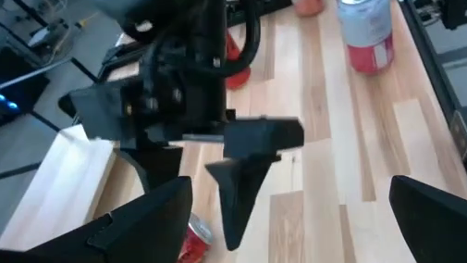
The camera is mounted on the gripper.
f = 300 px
Q1. Operator here: in the gripper camera, should I jog up or down to aim at the can at (364,0)?
A1. up

Q2. Determine if the end effector, advanced 13 cm along its pointing direction, would still be short of the can at (364,0).
A2. yes

Q3. Camera view: the can at (364,0) left or right of the gripper?
A3. right

